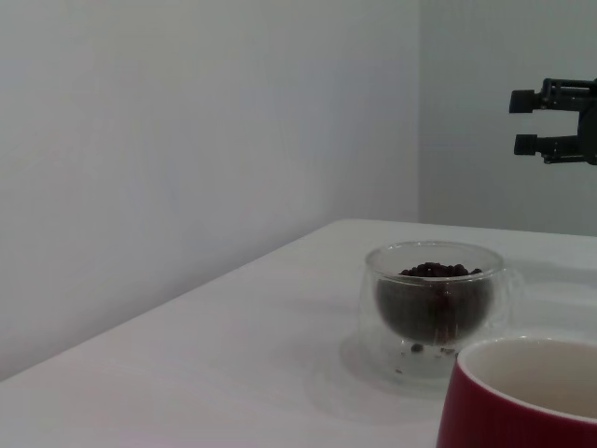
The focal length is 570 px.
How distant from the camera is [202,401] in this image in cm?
40.3

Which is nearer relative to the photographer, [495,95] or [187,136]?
[187,136]

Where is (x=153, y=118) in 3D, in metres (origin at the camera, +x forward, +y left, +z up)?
(0.549, 0.133, 0.104)

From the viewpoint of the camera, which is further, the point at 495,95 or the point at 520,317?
the point at 495,95

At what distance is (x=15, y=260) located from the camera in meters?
0.450

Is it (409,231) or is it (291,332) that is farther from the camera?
(409,231)

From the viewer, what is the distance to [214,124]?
0.621 meters

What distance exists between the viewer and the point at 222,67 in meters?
0.621

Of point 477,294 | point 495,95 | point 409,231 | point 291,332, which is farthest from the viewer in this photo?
point 495,95

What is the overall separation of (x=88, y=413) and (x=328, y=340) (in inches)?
7.70

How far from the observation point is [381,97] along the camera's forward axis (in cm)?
94.7

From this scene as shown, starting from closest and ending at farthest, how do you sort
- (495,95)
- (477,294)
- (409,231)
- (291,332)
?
(477,294), (291,332), (409,231), (495,95)

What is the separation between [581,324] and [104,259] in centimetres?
42.5

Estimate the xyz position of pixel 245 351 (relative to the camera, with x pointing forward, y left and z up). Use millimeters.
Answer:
(472, 39, -104)

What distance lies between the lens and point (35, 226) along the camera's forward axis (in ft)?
1.510

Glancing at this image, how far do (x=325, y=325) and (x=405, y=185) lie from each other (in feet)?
2.020

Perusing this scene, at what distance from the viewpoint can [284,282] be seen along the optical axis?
62.2 cm

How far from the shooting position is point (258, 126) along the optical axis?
2.250 ft

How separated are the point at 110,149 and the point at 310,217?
0.355 metres

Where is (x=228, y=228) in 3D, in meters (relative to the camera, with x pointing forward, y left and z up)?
(0.661, 0.075, -0.002)

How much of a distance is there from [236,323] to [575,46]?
0.731 meters

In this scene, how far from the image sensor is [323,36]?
781mm

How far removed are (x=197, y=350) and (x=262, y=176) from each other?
0.929 ft
